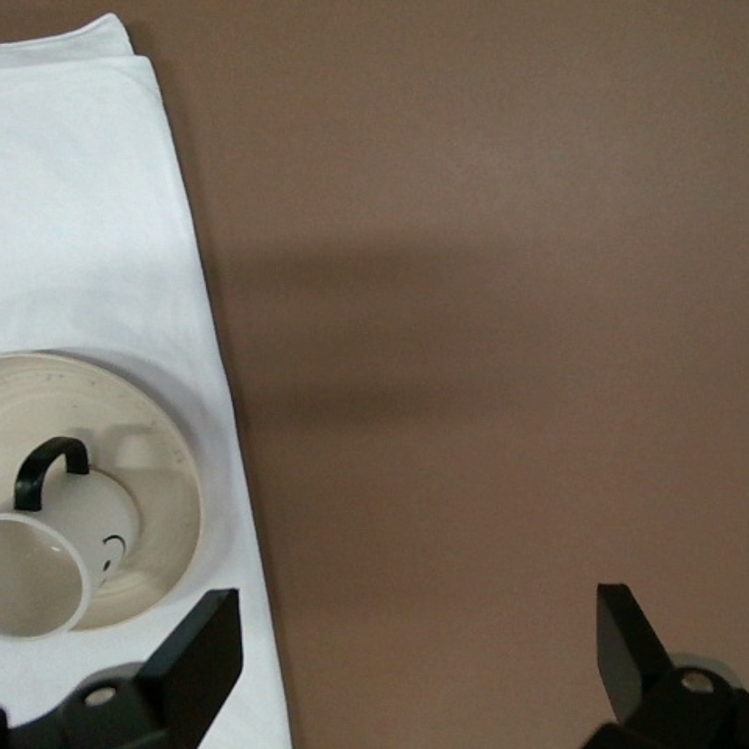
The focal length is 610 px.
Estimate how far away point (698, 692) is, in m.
0.101
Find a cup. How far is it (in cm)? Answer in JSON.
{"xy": [35, 562], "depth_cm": 45.9}
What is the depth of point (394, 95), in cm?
41.5
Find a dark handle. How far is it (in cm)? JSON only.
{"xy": [30, 476], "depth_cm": 38.8}
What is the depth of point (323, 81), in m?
0.412
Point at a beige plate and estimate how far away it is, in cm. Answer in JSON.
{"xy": [16, 398], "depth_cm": 44.7}
